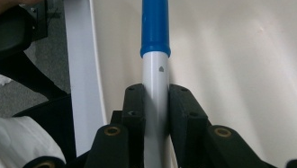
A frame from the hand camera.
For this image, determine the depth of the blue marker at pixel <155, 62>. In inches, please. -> It's roughly 4.0 inches from the lens.
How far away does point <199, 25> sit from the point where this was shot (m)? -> About 0.248 meters.
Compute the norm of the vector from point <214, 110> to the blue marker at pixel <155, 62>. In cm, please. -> Best guess: 15.5 centimeters.
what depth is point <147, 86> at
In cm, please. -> 9.7 centimeters, roughly.
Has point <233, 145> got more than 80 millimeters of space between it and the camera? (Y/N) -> N
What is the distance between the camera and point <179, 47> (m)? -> Close to 0.260 meters.
